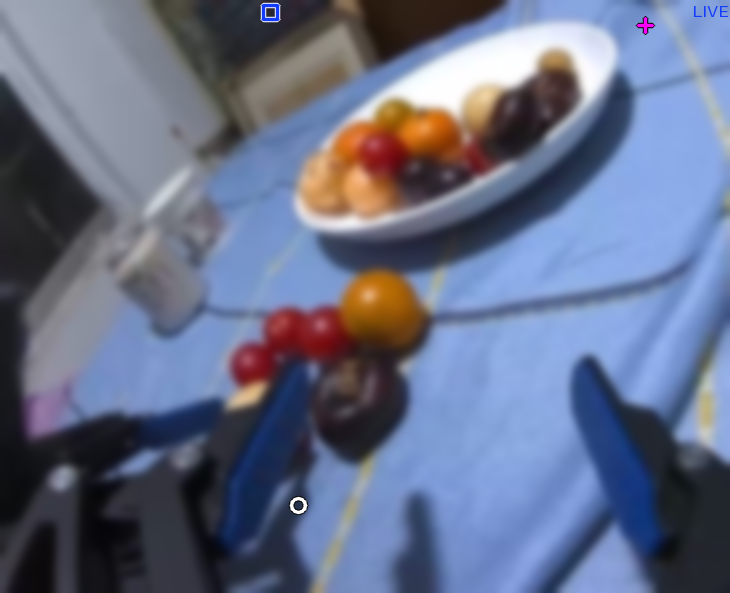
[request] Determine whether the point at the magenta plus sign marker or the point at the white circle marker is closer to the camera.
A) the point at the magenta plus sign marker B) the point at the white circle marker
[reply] B)
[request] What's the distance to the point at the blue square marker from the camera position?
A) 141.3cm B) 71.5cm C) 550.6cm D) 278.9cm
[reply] A)
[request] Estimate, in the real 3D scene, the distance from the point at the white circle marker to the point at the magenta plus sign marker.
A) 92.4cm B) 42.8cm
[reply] B)
